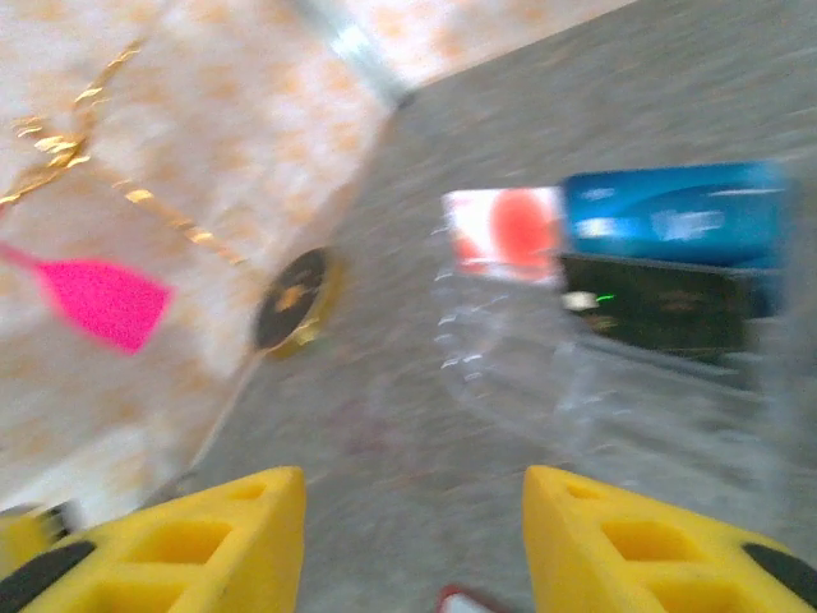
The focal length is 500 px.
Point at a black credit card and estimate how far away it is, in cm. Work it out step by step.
Position in the image: (673, 309)
Endpoints: (565, 299), (747, 320)
Apparent span = √((747 - 565)² + (320 - 299)²) = 183 px
Physical span ≈ 8.2 cm
Distance = focal length × physical span / apparent span = 500 × 8.2 / 183 = 22.4 cm
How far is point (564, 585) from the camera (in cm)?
7.0
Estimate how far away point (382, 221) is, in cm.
61.6
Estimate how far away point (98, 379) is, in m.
0.612
